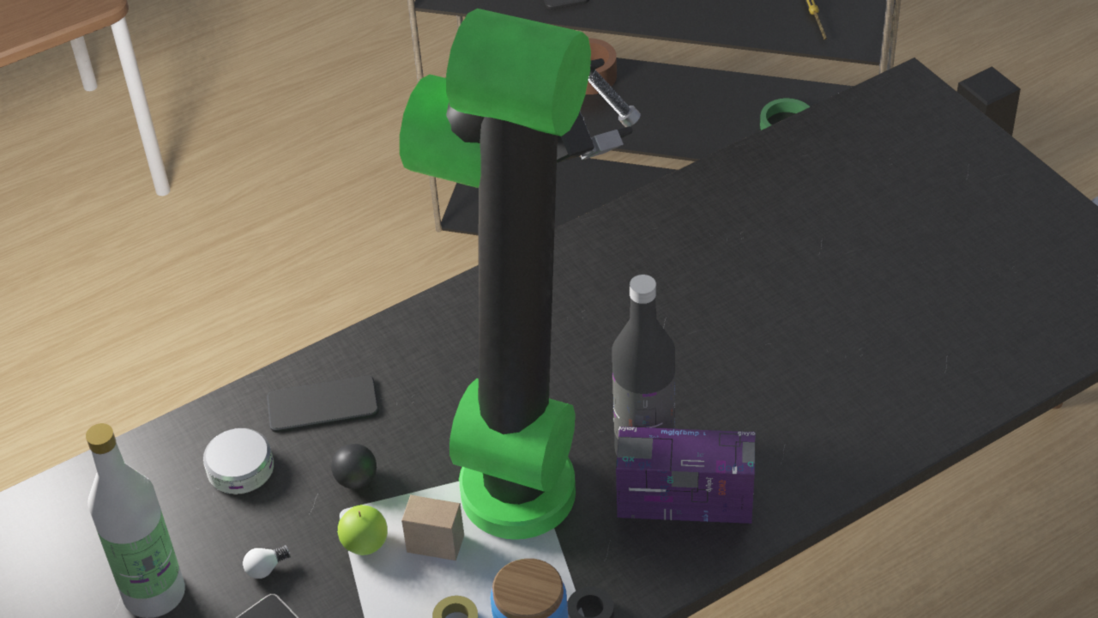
Estimate the distance from the camera to the point at [131, 562]. Roughly is fine. 7 ft
Along the viewing direction, how far away is the box at [433, 527]? Roughly is fine. 7 ft
Given the point at [558, 201] and the point at [895, 401], return the one closer to the camera. the point at [895, 401]
Camera-to-bottle at [132, 530] range? Roughly is fine. 7 ft
Farther one, the point at [340, 386] or the point at [537, 202]? the point at [340, 386]
between the point at [296, 340] and the point at [735, 522] which is further from camera the point at [296, 340]
So is the bulb at [263, 560] further from the camera than 6 ft, would you say? (Y/N) Y
